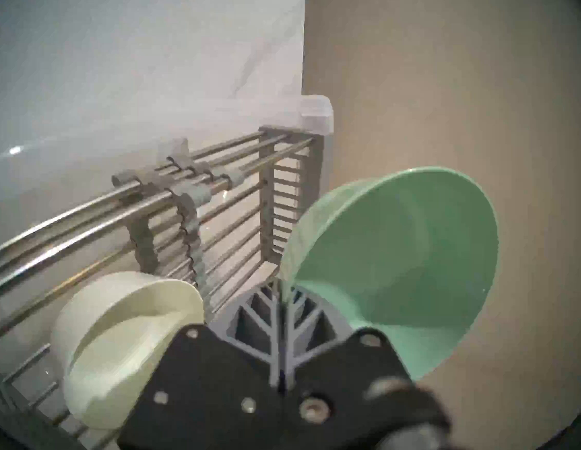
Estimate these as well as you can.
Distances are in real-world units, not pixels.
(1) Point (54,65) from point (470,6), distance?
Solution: My estimate is 93.4 centimeters.
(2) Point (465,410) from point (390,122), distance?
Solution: My estimate is 126.8 centimeters.
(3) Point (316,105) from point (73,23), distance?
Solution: My estimate is 27.8 centimeters.
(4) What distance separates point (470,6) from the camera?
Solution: The depth is 52.6 centimeters.
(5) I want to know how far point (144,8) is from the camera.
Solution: 25.0 centimeters.
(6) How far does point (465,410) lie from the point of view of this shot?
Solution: About 94.4 centimeters from the camera.
